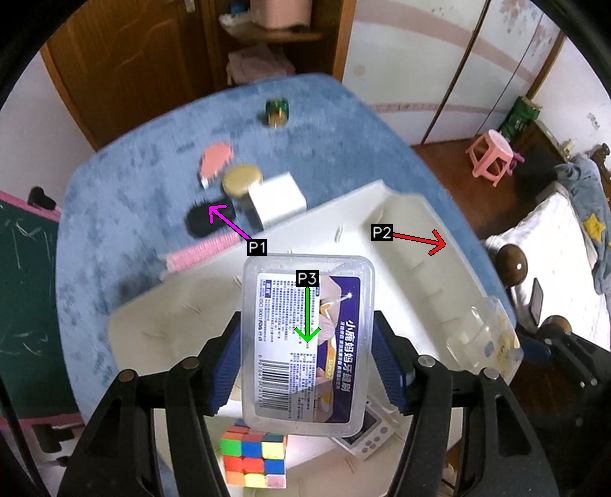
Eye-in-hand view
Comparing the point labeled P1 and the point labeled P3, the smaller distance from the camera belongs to the point labeled P3.
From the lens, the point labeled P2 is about 19.4 cm away.
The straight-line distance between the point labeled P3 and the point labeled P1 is 21.8 cm.
